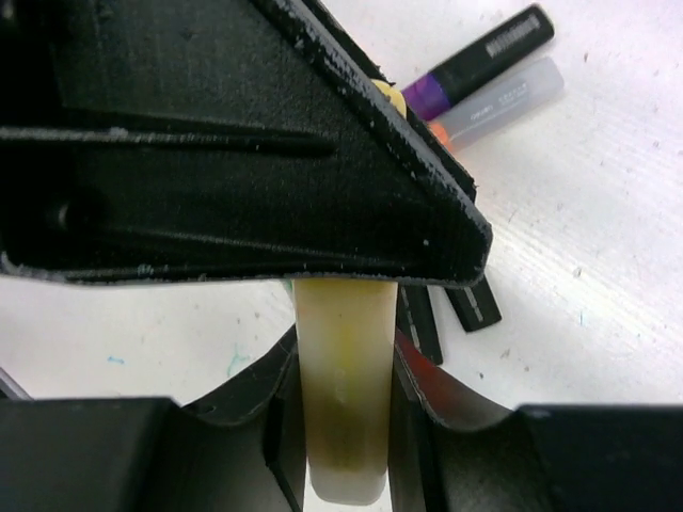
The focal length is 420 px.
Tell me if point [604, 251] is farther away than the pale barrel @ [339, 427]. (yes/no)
Yes
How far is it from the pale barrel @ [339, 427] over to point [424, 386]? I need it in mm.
~32 mm
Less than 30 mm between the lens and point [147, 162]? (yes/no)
No
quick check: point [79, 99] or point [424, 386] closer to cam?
I'd say point [79, 99].
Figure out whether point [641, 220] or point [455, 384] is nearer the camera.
Looks like point [455, 384].
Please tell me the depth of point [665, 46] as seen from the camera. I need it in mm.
Estimated at 239 mm.
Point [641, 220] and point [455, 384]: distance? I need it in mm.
Around 216 mm, point to point.
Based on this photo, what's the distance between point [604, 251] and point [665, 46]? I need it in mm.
They're about 122 mm apart.
